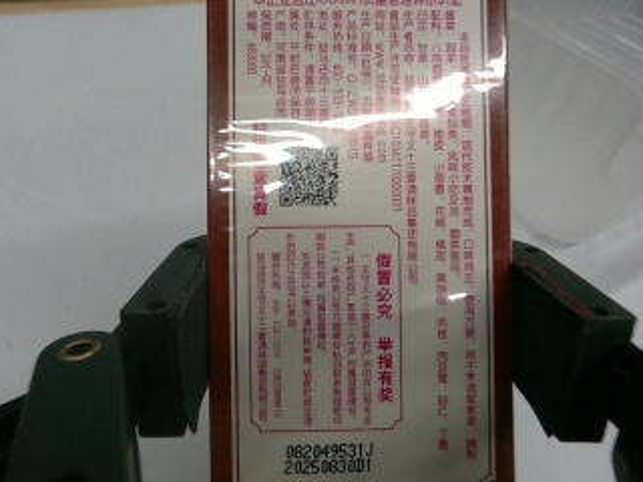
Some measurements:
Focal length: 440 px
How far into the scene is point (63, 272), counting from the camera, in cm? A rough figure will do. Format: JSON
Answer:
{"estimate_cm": 18}
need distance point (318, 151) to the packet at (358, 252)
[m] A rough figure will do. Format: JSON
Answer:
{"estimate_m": 0.02}
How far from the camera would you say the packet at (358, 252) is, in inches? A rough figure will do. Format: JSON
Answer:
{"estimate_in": 3}
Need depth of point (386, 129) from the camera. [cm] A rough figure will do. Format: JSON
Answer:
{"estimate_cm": 8}
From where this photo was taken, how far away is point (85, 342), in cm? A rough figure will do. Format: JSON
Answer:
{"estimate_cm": 7}
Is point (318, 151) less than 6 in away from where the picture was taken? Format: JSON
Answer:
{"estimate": true}
